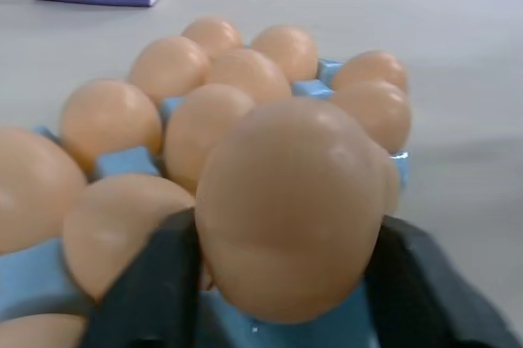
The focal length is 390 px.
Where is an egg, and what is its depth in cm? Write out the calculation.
Location: (289, 211)
Edges: (199, 183), (377, 235)
Size in pixels = √((377 − 199)² + (235 − 183)²) = 185 px
Actual size ≈ 3.9 cm
Depth = focal length × actual size / size in pixels = 390 × 3.9 / 185 = 8.2 cm
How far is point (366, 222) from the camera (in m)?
0.079
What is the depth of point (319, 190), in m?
0.075
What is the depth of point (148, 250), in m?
0.081
